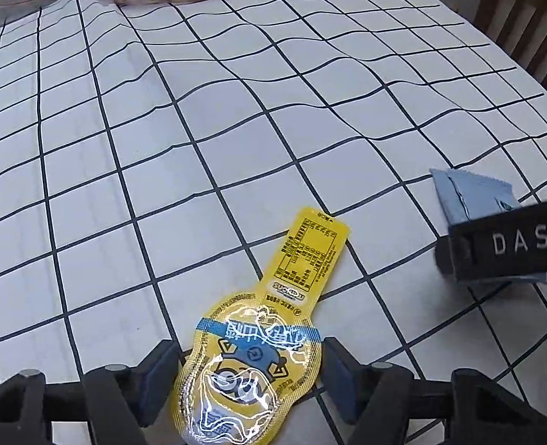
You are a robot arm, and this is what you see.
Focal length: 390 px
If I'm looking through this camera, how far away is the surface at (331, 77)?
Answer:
26.6 centimeters
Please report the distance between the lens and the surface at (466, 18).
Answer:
81.7 centimeters
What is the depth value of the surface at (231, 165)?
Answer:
21.7 centimeters
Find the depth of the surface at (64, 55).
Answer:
28.1 centimeters
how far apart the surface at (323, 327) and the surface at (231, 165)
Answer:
10.2 centimeters
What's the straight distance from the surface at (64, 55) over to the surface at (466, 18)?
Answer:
94.3 centimeters
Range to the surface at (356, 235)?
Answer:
19.6 centimeters
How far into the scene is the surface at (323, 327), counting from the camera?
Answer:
17.0 centimeters
